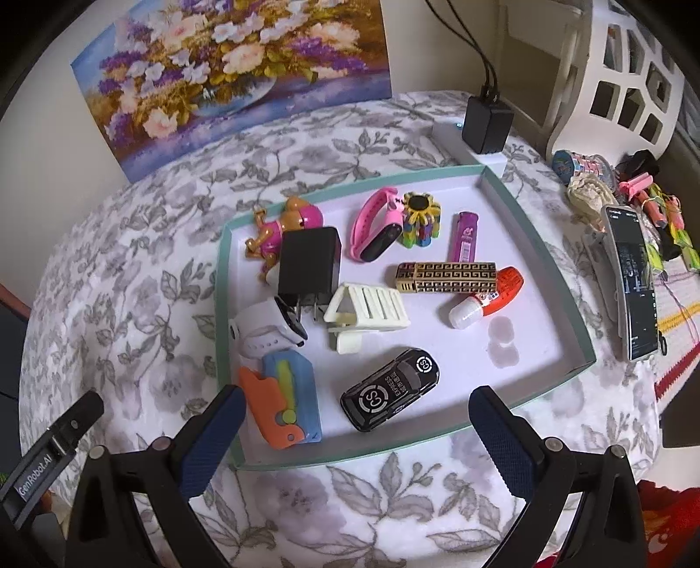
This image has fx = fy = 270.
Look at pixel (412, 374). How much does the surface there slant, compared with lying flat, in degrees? Around 32 deg.
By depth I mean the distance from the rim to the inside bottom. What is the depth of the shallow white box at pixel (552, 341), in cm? Around 2 centimeters.
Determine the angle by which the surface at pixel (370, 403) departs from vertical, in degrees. Around 85 deg.
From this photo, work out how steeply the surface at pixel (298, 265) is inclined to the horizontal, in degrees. Around 5 deg.
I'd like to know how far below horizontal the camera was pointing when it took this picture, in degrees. Around 61 deg.
